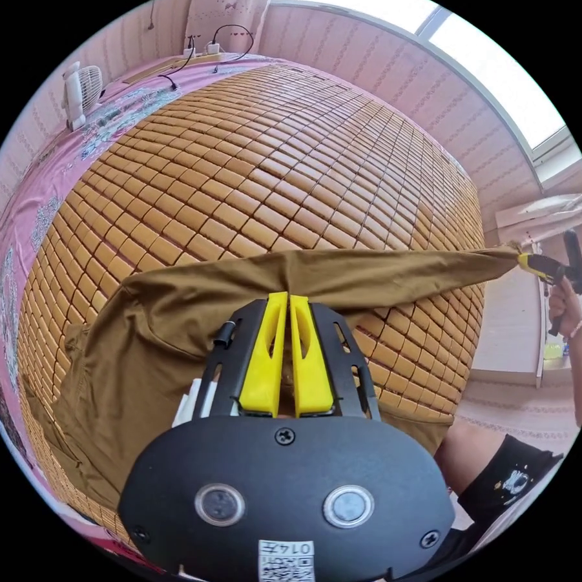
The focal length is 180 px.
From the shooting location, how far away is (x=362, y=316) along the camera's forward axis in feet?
0.715

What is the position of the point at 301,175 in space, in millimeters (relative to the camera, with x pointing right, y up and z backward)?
(16, 176, -244)

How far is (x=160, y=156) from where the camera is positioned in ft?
0.677

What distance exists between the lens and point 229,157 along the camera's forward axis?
0.746 feet

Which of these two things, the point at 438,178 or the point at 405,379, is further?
the point at 438,178

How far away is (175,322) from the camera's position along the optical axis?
16.9 cm

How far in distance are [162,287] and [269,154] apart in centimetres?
25.0

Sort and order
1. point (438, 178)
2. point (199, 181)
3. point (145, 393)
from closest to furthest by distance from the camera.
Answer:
point (145, 393) → point (199, 181) → point (438, 178)

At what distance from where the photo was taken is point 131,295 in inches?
6.19

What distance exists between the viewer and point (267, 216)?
22.1 centimetres

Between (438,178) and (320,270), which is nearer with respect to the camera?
(320,270)

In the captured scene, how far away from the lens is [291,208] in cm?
22.9

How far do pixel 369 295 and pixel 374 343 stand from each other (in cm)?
6.3

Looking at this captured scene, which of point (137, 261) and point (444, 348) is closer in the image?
point (137, 261)

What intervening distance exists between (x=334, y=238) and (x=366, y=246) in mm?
49

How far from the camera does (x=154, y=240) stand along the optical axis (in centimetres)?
18.9

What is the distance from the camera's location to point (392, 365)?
0.710 ft

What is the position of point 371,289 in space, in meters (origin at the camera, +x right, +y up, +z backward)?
(0.108, 0.003, -0.228)

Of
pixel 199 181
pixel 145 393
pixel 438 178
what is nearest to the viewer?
pixel 145 393

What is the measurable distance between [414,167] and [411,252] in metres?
0.269

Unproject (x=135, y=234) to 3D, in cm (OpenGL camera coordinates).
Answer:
(-20.7, 7.5, -18.3)

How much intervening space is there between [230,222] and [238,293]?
0.092 m

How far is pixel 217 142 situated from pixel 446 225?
0.484 meters
